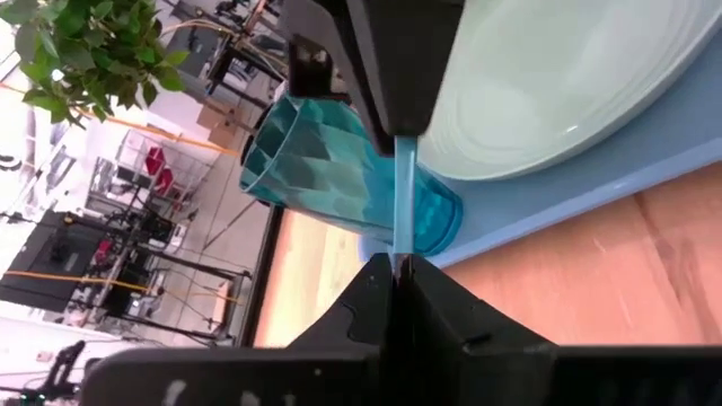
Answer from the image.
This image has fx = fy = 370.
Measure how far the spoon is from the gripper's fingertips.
Around 2.6 cm to the spoon.

